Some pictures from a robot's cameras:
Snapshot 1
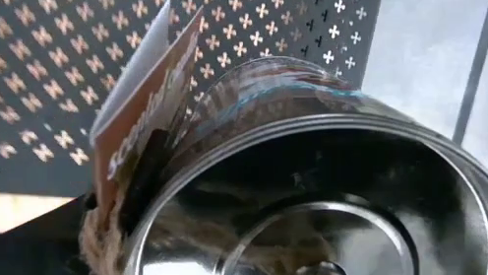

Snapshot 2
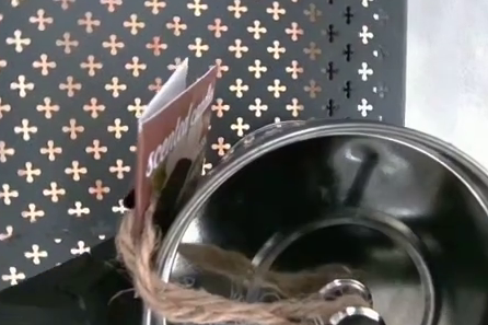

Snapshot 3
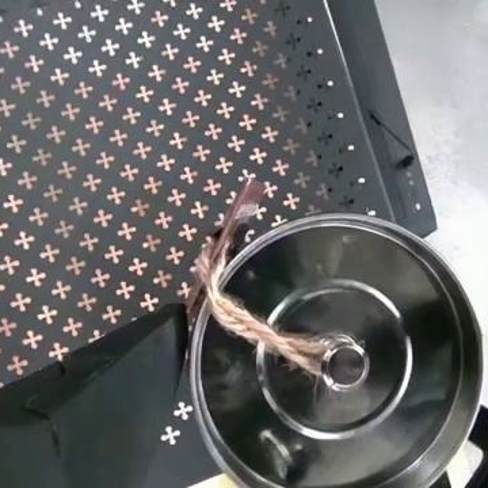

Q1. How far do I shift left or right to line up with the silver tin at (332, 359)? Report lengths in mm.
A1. I need to move sideways to line up with the silver tin at (332, 359), and the move is 4 millimetres to the left.

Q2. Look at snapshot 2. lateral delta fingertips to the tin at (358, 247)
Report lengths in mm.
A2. Measured left/right from the fingertips, the tin at (358, 247) sits 8 millimetres to the right.

